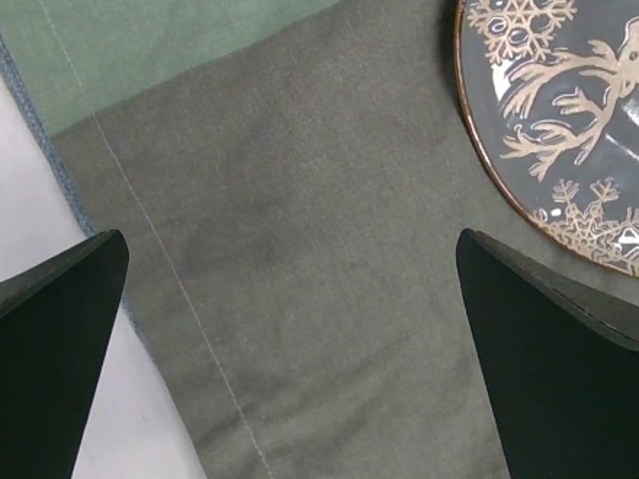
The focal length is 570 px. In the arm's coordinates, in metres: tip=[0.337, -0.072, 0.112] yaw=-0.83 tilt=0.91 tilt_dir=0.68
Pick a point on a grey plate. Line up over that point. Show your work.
Grey plate: pixel (606, 21)
Going straight down, the gripper lands at: (276, 226)
Error right in the picture: about 0.143 m
Error up in the picture: about 0.088 m
Picture right, in the arm's axes = (cos(yaw), sin(yaw)) = (cos(-0.83), sin(-0.83)) = (0.675, -0.738)
Picture up, in the arm's axes = (-sin(yaw), cos(yaw)) = (0.738, 0.675)
Move = error right * picture right + error up * picture up = 0.143 * (0.675, -0.738) + 0.088 * (0.738, 0.675) = (0.161, -0.046) m
New position = tip + move = (0.337, -0.072) + (0.161, -0.046) = (0.498, -0.118) m
Length of the move = sqrt(0.161^2 + (-0.046)^2) = 0.167 m
Lined up to begin with (within 0.02 m)? 0.167 >= 0.02, so no
